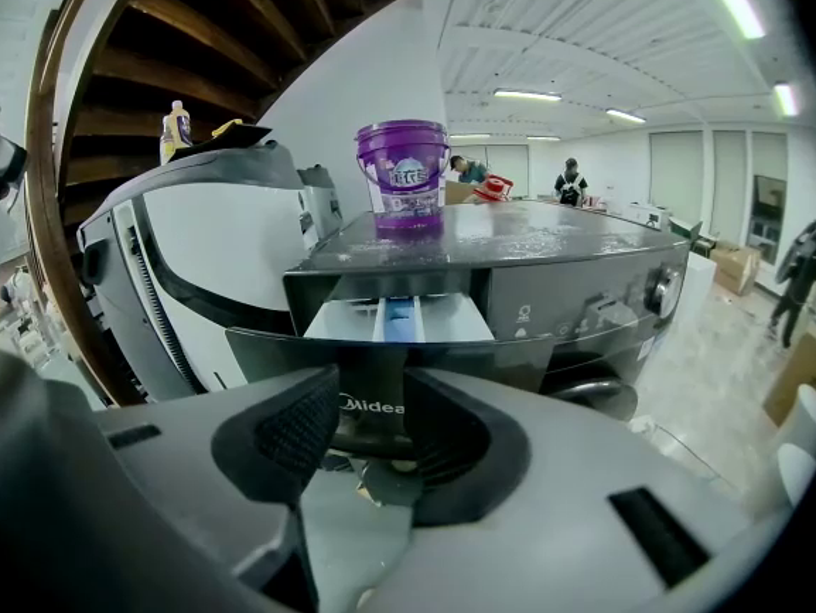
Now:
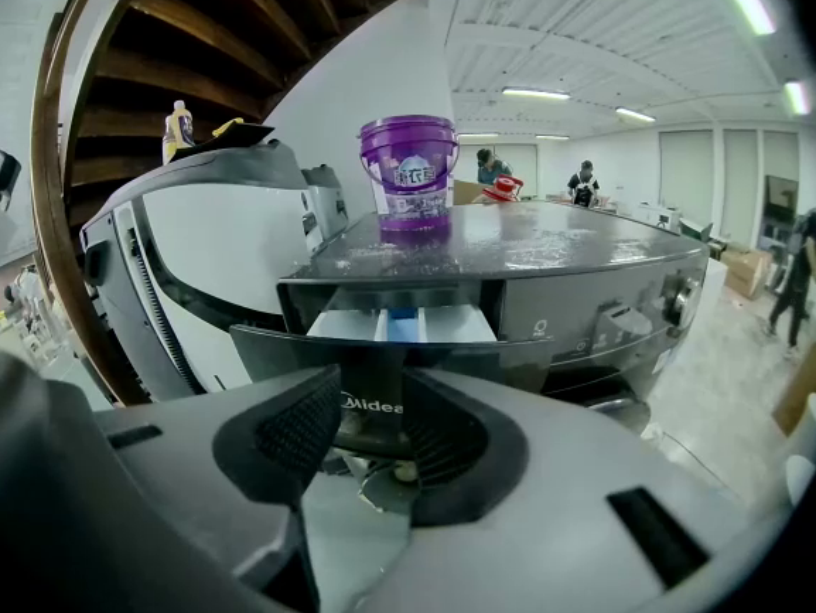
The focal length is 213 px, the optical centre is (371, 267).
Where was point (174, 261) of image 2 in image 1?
[173, 258]
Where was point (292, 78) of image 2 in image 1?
[286, 79]
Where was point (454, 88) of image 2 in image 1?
[447, 90]
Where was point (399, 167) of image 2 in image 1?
[394, 169]
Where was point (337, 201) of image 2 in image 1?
[331, 201]
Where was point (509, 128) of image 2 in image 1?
[501, 129]
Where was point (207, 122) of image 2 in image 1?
[201, 122]
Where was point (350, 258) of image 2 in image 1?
[350, 252]
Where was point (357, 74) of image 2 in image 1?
[351, 76]
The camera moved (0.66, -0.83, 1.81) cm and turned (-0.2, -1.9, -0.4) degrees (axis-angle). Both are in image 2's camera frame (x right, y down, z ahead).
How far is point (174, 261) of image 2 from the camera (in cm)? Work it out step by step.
Same point in image 1: (173, 258)
Lens distortion: too large to triangulate
Depth ~ 33.7 cm
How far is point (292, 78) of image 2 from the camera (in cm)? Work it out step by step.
Same point in image 1: (286, 79)
Lens distortion: too large to triangulate
Depth ~ 123.4 cm
